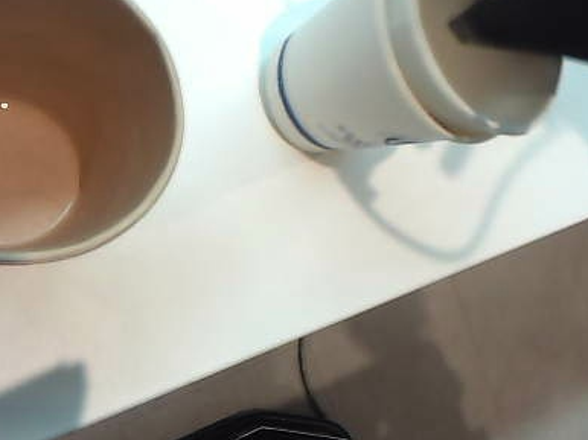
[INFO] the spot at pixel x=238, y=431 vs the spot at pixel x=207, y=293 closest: The spot at pixel x=207, y=293
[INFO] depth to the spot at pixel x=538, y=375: 1.321 metres
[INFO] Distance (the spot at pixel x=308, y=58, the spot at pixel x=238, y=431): 0.815 metres
